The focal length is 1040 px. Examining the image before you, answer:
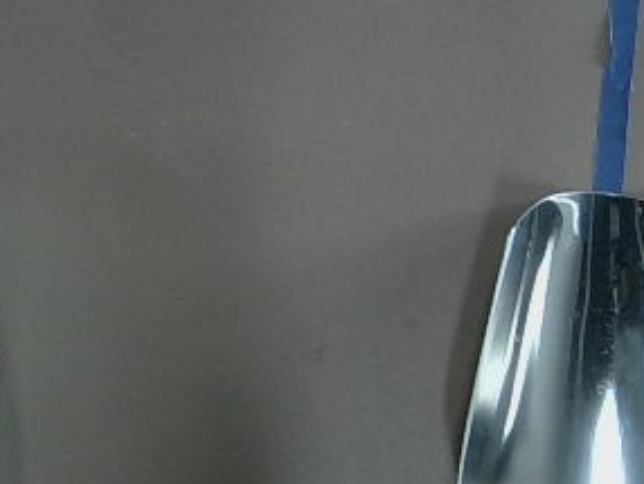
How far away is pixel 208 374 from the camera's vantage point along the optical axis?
0.364 m

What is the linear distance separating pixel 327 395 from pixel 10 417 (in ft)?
0.374

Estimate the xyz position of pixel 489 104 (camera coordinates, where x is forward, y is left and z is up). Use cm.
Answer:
(35.3, -5.7, 4.6)

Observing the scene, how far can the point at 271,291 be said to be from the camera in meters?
0.361

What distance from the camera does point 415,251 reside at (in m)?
0.358

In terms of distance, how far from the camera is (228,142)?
1.170 ft

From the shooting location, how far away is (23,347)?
14.46 inches

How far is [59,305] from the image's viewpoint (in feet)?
1.197

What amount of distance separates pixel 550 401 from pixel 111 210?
0.528ft

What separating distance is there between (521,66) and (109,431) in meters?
0.191

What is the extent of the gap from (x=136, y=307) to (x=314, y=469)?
8.4 centimetres

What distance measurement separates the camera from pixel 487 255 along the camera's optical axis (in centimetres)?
35.8

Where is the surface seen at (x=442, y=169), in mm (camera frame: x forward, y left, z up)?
(356, -41, 25)

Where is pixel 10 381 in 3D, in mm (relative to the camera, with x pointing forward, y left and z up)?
(369, 111, -50)

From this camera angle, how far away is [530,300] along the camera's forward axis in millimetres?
342

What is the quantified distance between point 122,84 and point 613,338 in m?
0.184

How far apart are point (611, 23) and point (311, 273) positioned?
13.1 cm

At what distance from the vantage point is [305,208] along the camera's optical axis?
35.8 cm
